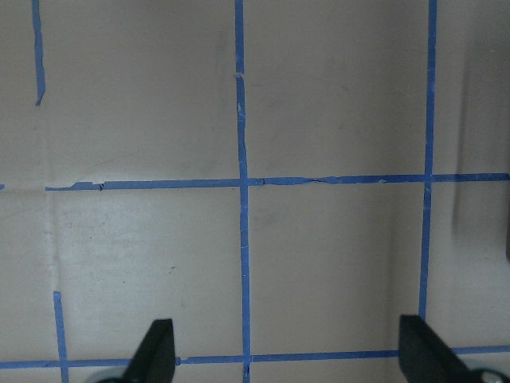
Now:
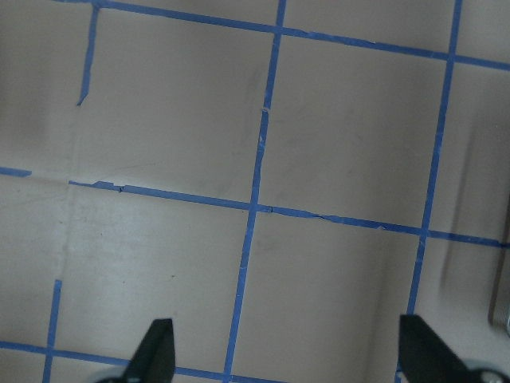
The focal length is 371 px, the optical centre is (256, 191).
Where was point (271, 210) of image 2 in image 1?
[263, 182]
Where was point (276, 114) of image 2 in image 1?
[251, 78]
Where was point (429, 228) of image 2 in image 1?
[433, 173]
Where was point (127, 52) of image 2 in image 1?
[77, 37]
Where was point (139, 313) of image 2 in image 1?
[146, 311]
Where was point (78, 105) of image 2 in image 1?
[37, 105]
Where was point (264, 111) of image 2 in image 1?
[237, 77]
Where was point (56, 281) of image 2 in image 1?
[55, 292]
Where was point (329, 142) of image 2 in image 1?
[313, 99]
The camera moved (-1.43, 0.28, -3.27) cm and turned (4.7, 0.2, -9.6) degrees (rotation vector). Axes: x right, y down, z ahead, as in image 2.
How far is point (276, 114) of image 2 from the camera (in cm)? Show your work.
Match in image 1: (251, 78)
Lens distortion: small
Corrected for the turn = (251, 78) rotated by (-4.7, -0.2, 9.6) degrees = (266, 111)
Shift in x = 266 - 276 = -10 px
Pixels from centre = 266 - 256 = 10 px
Depth = (focal length * move right - pixels from centre * move ahead) / shift = (371 * (-1.43) - 10 * (-3.27)) / (-10) = (-530.53 - (-32.7)) / (-10) = -497.83 / (-10) = 49.8 cm
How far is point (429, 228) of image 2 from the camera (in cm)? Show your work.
Match in image 1: (433, 173)
Lens distortion: small
Corrected for the turn = (433, 173) rotated by (-4.7, -0.2, 9.6) degrees = (430, 233)
Shift in y = 233 - 228 = 5 px, too small to triangulate
Estimated depth: about 50.6 cm
